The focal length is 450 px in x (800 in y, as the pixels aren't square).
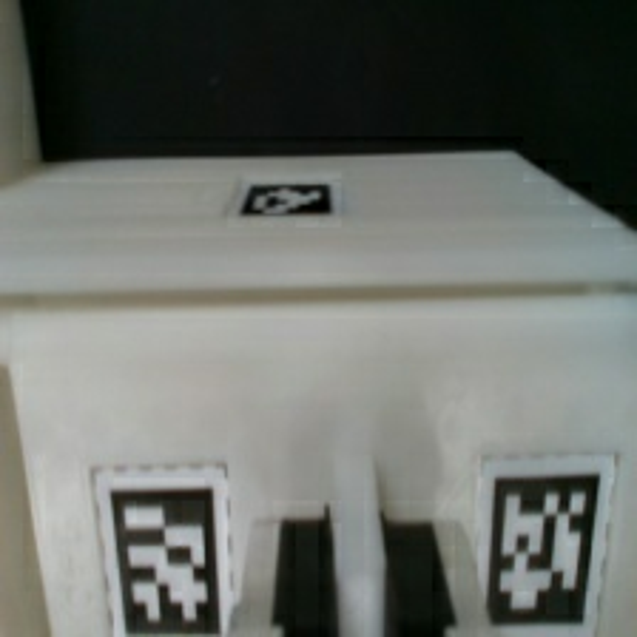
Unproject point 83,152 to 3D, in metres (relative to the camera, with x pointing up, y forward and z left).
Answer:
(0.026, 0.131, 0.069)

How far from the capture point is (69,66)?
12.6cm

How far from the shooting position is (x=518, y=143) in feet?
0.433

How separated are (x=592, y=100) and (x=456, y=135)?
39 millimetres

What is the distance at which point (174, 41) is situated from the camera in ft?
0.407

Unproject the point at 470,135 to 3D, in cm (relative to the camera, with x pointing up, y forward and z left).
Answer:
(2.9, 13.0, -4.3)

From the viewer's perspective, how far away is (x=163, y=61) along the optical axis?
0.410 ft

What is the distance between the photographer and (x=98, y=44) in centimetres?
12.4

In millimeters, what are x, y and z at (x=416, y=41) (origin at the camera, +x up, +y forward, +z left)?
(43, 125, -26)

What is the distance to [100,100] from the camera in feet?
0.419

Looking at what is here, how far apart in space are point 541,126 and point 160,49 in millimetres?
108

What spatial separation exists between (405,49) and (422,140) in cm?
1.5

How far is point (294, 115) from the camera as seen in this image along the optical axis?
12.8 centimetres

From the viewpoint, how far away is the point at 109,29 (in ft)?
0.407

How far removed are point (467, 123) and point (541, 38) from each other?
0.076 feet

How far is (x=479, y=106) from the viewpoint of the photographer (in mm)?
129

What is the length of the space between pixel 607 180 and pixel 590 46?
2.3 centimetres
